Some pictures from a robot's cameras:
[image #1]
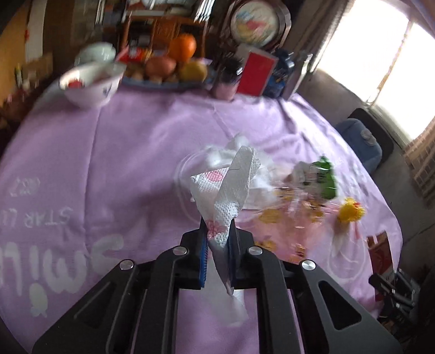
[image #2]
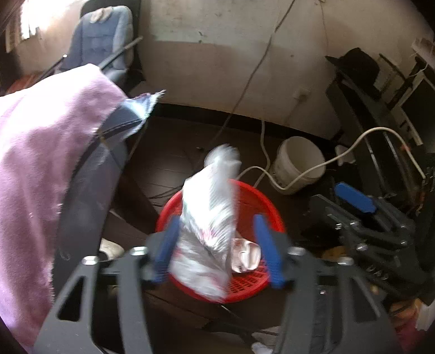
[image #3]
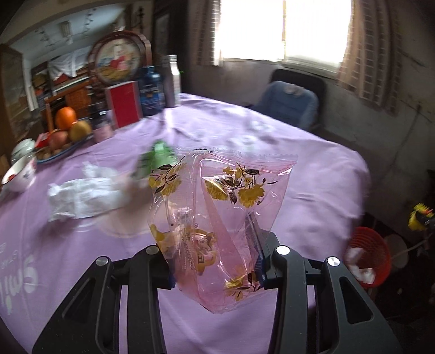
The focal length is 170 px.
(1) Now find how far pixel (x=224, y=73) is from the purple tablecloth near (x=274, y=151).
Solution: Approx. 1329 millimeters
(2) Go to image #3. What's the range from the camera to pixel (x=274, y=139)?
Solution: Approx. 389 millimeters
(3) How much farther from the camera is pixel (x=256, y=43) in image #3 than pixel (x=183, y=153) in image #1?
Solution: 749 millimeters
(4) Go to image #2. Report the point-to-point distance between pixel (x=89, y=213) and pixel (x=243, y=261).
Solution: Approx. 260 millimeters
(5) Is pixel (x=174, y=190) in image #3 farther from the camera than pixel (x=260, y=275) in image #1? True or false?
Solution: True
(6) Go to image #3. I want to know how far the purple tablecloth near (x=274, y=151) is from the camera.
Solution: Approx. 354 millimeters
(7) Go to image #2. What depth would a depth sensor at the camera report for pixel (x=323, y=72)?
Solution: Approx. 661 millimeters
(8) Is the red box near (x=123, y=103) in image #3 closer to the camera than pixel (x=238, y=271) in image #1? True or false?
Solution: False
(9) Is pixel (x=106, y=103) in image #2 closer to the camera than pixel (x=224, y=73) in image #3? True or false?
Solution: True
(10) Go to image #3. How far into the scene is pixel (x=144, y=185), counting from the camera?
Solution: Approx. 276 millimeters
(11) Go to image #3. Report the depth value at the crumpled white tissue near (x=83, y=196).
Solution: Approx. 214 millimeters
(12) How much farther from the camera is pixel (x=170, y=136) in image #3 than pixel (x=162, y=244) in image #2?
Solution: 330 millimeters
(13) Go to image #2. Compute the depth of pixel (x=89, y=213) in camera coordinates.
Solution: Approx. 126 millimeters
